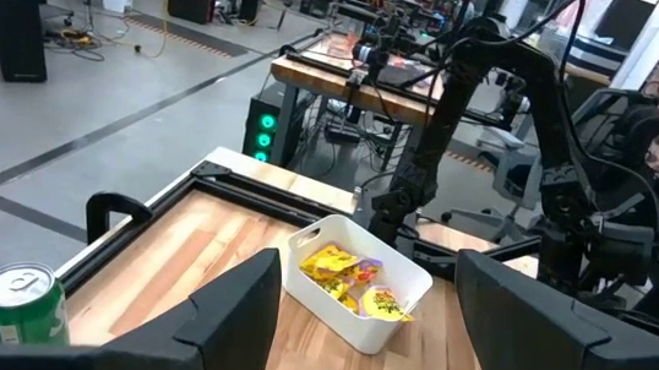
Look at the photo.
As for the point at (x=207, y=31) and the point at (x=91, y=159), the farther away is the point at (x=207, y=31).
As for the point at (x=212, y=11) and the point at (x=309, y=151), the farther away is the point at (x=212, y=11).
As for the point at (x=76, y=154) and the point at (x=210, y=114), the farther away is the point at (x=210, y=114).
The distance between the lens and the point at (x=538, y=77) is 0.52 m.
The distance from the point at (x=207, y=31) to the point at (x=309, y=151) is 3.44 m.
The point at (x=210, y=114) lies at a distance from the point at (x=91, y=159) of about 1.09 m.
The straight-line distance between the point at (x=212, y=11) and the point at (x=538, y=77) is 5.59 m.
